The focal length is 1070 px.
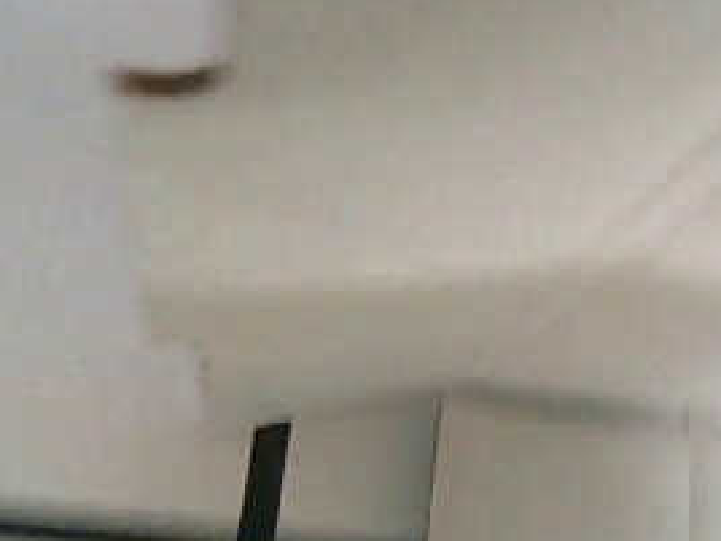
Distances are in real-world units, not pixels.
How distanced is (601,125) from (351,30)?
3.4cm

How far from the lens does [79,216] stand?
12.3 centimetres

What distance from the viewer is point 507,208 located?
0.130 m

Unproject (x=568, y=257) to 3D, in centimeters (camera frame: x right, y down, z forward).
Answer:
(2.6, -0.2, 13.0)

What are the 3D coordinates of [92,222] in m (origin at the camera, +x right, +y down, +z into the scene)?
(-0.029, -0.005, 0.123)

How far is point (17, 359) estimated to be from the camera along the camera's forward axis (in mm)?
118

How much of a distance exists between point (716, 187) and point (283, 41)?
0.191 ft

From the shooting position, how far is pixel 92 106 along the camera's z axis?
0.414ft

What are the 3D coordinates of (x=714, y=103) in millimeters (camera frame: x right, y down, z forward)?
(47, -23, 138)

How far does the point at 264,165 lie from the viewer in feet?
0.418

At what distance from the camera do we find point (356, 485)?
0.392 feet

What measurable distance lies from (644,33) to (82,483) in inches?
3.49

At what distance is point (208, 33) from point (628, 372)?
64mm

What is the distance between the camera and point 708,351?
0.130 m

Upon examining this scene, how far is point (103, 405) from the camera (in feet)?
0.387

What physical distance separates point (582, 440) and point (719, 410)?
1.9 cm

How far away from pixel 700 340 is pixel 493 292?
0.090 feet

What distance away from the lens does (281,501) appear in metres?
0.118
